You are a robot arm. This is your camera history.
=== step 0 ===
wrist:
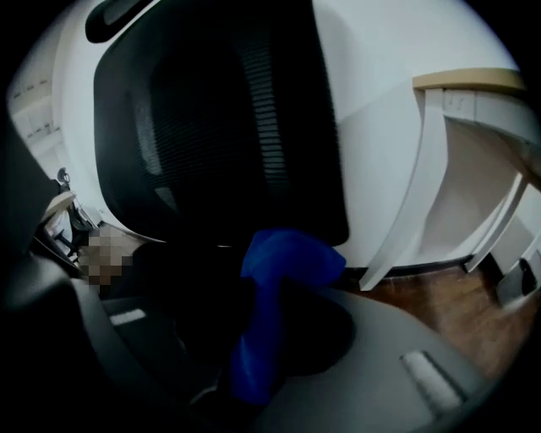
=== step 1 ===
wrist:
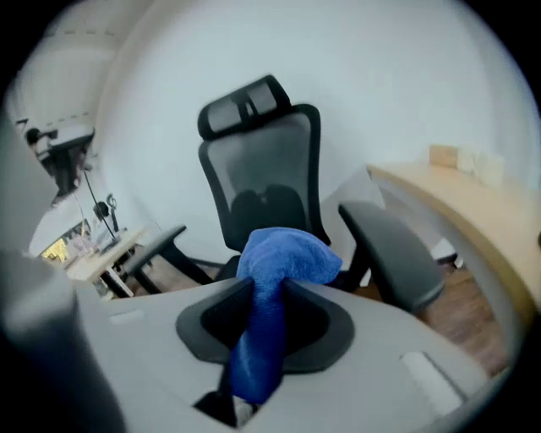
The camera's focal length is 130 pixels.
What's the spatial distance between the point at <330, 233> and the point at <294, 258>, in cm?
59.8
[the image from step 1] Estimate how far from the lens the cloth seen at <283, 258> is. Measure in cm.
10.5
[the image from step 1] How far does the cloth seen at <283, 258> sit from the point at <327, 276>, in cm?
5.1
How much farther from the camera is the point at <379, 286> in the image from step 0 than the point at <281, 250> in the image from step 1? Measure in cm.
23.7
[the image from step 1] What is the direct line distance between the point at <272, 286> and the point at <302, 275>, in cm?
2.9
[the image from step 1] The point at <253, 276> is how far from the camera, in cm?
10.0
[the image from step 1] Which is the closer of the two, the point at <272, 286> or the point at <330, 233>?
point at <272, 286>
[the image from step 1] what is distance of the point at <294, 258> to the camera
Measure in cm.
10.7
